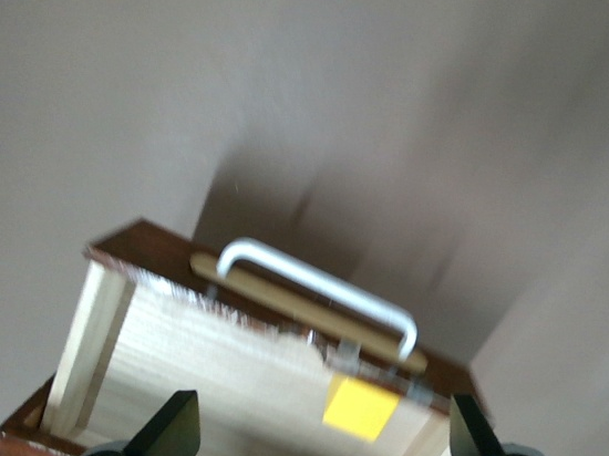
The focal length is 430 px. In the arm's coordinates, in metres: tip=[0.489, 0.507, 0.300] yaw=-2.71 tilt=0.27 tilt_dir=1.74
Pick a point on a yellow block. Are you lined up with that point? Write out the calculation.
Yellow block: pixel (360, 407)
Where the gripper would land: (363, 199)
Gap right in the image ≈ 0.004 m
Gap up in the image ≈ -0.133 m
Image right, in the arm's axes = (cos(yaw), sin(yaw)) = (cos(-2.71), sin(-2.71)) = (-0.908, -0.418)
Image up, in the arm's axes = (-sin(yaw), cos(yaw)) = (0.418, -0.908)
Move = gap right × image right + gap up × image up = 0.004 × (-0.908, -0.418) + (-0.133) × (0.418, -0.908) = (-0.059, 0.119) m
New position = tip + move = (0.489, 0.507) + (-0.059, 0.119) = (0.430, 0.626) m
Distance to move = √((-0.059)² + 0.119²) = 0.133 m
Lined up (within 0.02 m)? 0.133 ≥ 0.02, so no
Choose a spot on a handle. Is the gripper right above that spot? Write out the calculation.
Handle: pixel (247, 249)
Where the gripper would land: (363, 199)
Gap right in the image ≈ -0.080 m
Gap up in the image ≈ -0.001 m
Image right, in the arm's axes = (cos(yaw), sin(yaw)) = (cos(-2.71), sin(-2.71)) = (-0.908, -0.418)
Image up, in the arm's axes = (-sin(yaw), cos(yaw)) = (0.418, -0.908)
Move = gap right × image right + gap up × image up = -0.080 × (-0.908, -0.418) + (-0.001) × (0.418, -0.908) = (0.072, 0.034) m
New position = tip + move = (0.489, 0.507) + (0.072, 0.034) = (0.561, 0.541) m
Distance to move = √(0.072² + 0.034²) = 0.080 m
Lined up (within 0.02 m)? 0.080 ≥ 0.02, so no
